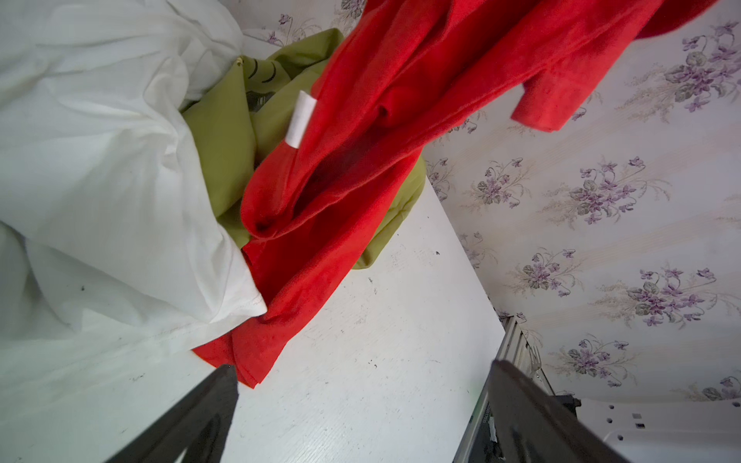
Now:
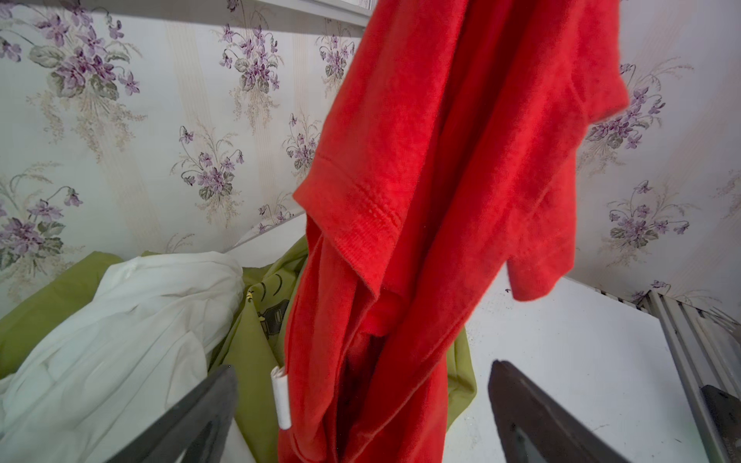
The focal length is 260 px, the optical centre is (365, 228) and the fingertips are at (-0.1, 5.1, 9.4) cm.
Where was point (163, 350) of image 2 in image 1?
[148, 49]
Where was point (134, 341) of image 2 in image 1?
[123, 17]
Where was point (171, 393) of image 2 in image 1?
[146, 93]
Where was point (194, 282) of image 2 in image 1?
[202, 19]
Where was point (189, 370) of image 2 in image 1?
[164, 87]
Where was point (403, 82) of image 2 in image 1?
out of view
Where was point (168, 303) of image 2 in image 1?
[169, 12]
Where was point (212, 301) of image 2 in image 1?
[210, 54]
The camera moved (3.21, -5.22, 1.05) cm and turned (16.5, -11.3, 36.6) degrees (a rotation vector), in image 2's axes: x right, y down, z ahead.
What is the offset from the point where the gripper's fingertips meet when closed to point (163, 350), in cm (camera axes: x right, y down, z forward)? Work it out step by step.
Match in image 1: (148, 49)
Lens distortion: small, but non-square pixels can throw off triangulation
Estimated depth ~ 21.3 cm
Right of the camera ~ -16.6 cm
Down from the camera ~ 9.4 cm
Offset = (right, down, depth) - fingertips = (-16.6, 9.4, 21.3) - (-0.1, 5.1, 9.4) = (-16.5, 4.3, 11.9) cm
Would the fingertips close on that exact spot? no
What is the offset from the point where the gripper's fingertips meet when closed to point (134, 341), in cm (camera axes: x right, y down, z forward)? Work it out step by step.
Match in image 1: (123, 17)
Lens distortion: small, but non-square pixels can throw off triangulation
Estimated depth ~ 20.8 cm
Right of the camera ~ -18.5 cm
Down from the camera ~ 8.5 cm
Offset = (right, down, depth) - fingertips = (-18.5, 8.5, 20.8) - (-0.1, 5.1, 9.4) = (-18.4, 3.4, 11.4) cm
Would the fingertips close on that exact spot? no
